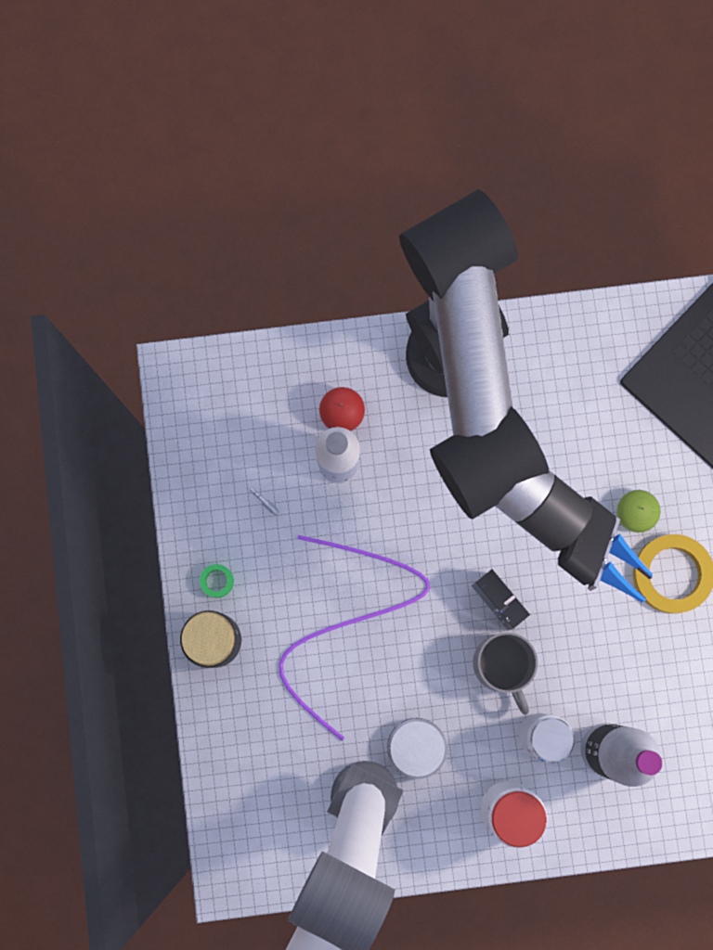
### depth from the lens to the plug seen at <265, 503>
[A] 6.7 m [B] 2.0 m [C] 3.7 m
B

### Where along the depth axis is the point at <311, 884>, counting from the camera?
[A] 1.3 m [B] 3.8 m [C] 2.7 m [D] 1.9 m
A

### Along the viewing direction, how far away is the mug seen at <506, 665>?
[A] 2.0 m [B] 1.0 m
A

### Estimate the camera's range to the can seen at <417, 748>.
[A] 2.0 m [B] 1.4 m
A

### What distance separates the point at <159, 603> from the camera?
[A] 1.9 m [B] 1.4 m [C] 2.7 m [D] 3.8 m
C

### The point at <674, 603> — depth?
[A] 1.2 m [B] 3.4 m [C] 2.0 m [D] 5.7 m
C

